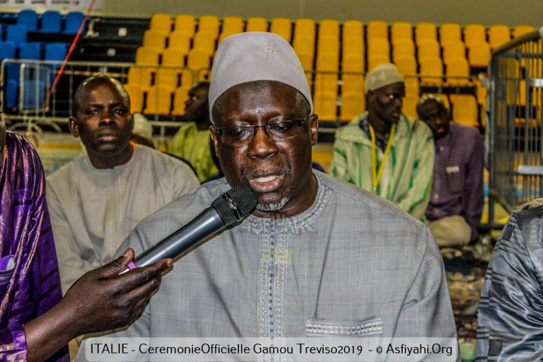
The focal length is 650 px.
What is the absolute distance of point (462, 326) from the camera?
14.1 feet

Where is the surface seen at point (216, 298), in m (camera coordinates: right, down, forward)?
(-0.16, 0.34, 1.86)

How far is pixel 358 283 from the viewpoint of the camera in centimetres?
182

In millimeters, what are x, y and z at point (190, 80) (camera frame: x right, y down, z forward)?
(-1404, -1759, 11344)

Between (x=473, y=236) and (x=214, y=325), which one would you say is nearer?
(x=214, y=325)

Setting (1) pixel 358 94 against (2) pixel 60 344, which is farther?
(1) pixel 358 94

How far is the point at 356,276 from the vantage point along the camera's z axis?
1.83 meters

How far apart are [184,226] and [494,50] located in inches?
208

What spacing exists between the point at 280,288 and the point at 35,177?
2.84 ft

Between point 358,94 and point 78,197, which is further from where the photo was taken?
point 358,94

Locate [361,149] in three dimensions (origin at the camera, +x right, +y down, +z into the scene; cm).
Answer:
(67, -24, 489)

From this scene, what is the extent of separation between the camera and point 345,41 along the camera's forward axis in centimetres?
1324

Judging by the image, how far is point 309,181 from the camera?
6.43ft

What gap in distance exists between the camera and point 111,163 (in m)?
3.60

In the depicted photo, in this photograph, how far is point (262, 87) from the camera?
1821 mm

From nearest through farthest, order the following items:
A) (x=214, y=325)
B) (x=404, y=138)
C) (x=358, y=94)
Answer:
1. (x=214, y=325)
2. (x=404, y=138)
3. (x=358, y=94)

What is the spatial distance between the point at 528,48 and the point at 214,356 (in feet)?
13.2

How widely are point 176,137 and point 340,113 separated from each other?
227 inches

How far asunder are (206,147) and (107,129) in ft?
7.34

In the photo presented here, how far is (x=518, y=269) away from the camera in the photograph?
5.75ft

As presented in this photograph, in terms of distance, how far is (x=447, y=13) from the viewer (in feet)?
46.9

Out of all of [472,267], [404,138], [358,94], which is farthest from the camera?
[358,94]

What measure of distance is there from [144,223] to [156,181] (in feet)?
5.31
